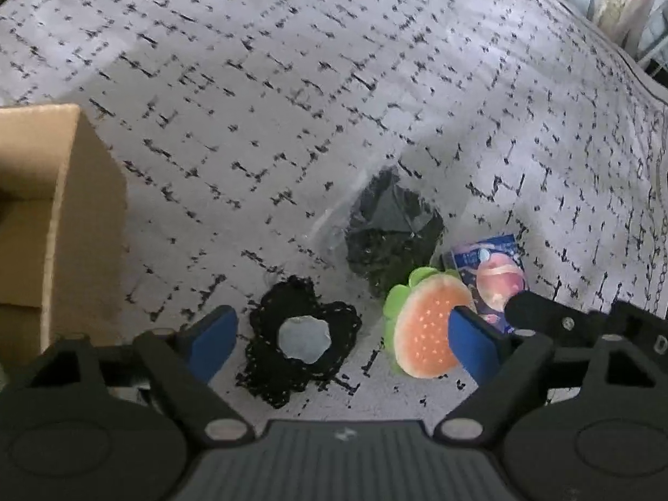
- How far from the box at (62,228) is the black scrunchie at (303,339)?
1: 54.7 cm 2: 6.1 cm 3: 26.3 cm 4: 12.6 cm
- 4
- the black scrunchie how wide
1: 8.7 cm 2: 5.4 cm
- 2
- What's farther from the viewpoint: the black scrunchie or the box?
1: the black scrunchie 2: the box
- 1
